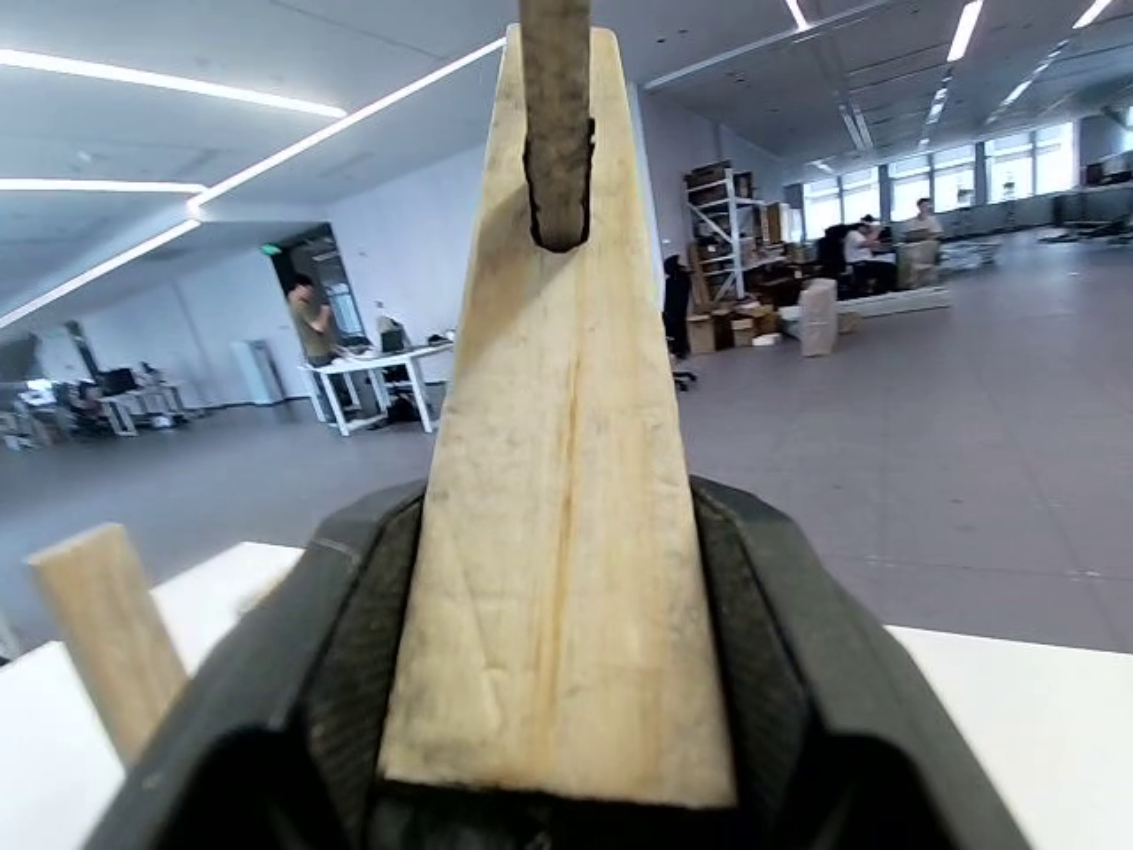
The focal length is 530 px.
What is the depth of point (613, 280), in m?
0.101
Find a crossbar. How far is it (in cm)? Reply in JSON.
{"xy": [556, 123], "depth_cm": 8.8}
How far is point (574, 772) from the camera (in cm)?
6.3
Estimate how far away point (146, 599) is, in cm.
24.7
